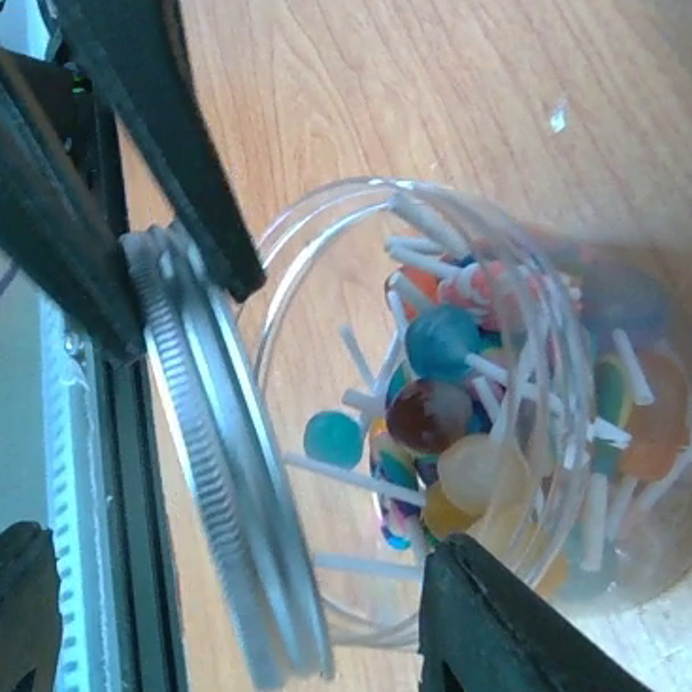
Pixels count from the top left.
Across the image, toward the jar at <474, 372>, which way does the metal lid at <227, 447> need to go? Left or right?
Right.

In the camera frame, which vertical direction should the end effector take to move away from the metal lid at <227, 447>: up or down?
Down.

